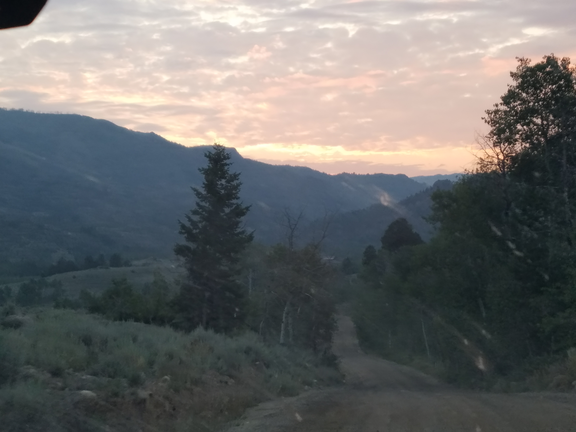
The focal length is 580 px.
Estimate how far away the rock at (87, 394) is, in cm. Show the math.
Edge pixels: (77, 392), (97, 395)
Physical span ≈ 35.4 cm
Span in pixels = √((97 - 77)² + (395 - 392)²) = 20 px
Distance from the camera = focal length · physical span / span in pixels = 580 · 35.4 / 20 = 1026.6 cm
